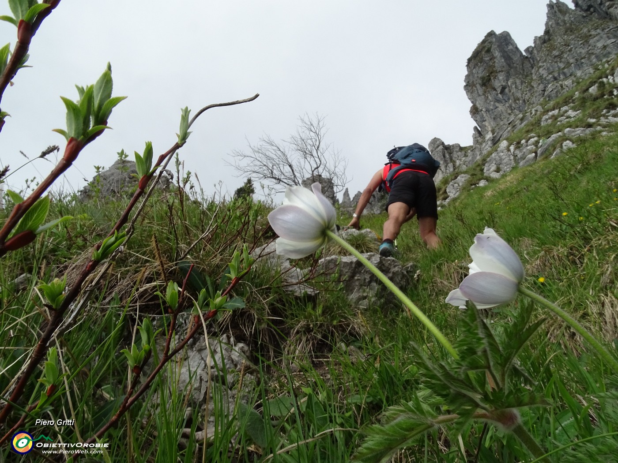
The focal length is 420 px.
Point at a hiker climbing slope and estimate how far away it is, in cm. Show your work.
Location: (405, 195)
Edge pixels: (392, 254), (413, 143)
Apparent span = √((413 − 392)² + (254 − 143)²) = 113 px
Actual span ≈ 75.7 cm
Depth = focal length × actual span / apparent span = 420 × 75.7 / 113 = 281.4 cm
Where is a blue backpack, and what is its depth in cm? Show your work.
Location: (411, 160)
Edge pixels: (384, 164), (438, 160)
Apparent span = √((438 − 384)² + (164 − 160)²) = 54 px
Actual span ≈ 38.1 cm
Depth = focal length × actual span / apparent span = 420 × 38.1 / 54 = 296.3 cm
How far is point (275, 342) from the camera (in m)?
1.39
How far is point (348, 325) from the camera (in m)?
1.48
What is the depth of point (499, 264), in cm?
68.6
